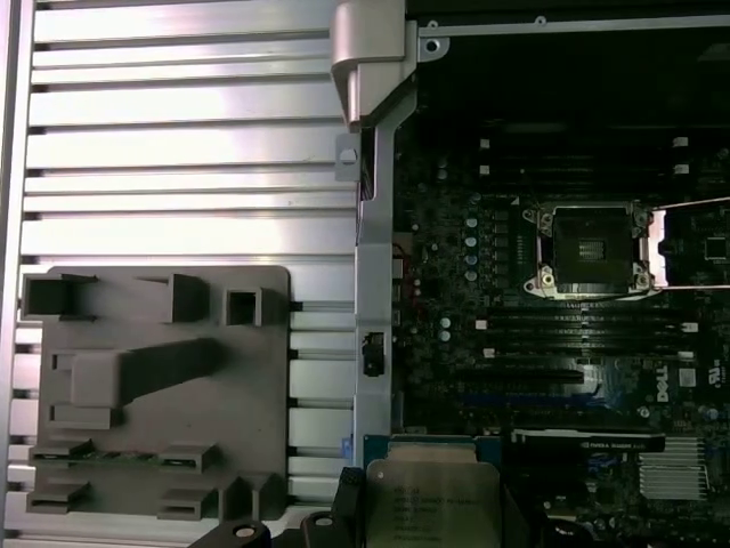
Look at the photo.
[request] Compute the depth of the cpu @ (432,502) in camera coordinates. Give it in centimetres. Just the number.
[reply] 13.1
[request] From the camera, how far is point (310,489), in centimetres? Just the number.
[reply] 36.4
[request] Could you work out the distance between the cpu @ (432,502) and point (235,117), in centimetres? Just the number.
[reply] 35.7
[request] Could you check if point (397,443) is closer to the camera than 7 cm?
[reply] no
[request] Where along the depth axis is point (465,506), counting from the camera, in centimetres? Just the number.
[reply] 13.0
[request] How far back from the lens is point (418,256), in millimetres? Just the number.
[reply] 348
